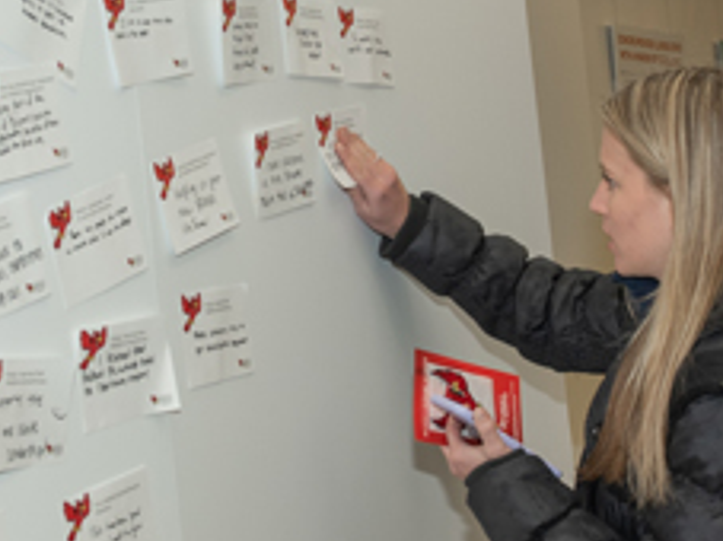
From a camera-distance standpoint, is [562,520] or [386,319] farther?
[386,319]

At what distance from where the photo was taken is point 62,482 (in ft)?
5.01

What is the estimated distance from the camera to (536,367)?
8.59 feet

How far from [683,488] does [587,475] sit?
177mm

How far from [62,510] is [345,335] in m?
0.61

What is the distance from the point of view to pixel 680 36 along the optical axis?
553 centimetres

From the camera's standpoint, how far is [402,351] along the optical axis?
2.20 metres

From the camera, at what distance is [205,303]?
1.76 meters

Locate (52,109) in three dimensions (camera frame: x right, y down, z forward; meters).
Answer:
(-0.31, -0.16, 1.53)

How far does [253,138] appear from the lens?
1.87 meters

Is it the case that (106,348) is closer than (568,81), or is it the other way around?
(106,348)

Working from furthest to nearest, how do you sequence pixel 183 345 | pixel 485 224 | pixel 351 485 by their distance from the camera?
pixel 485 224 > pixel 351 485 > pixel 183 345

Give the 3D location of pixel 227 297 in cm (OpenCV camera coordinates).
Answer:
(-16, 3, 180)

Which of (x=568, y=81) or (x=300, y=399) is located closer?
(x=300, y=399)

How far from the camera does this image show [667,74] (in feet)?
6.30

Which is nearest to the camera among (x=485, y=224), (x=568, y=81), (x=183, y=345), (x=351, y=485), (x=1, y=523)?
(x=1, y=523)

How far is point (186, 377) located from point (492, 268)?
642mm

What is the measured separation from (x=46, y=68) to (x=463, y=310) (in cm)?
96

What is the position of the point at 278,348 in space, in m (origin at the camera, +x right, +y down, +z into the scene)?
(-0.10, 0.09, 1.90)

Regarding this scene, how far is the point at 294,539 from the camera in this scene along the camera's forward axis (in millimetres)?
1908

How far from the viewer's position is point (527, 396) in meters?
2.55

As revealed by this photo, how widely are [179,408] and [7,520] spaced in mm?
287

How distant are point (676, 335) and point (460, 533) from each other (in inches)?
26.4
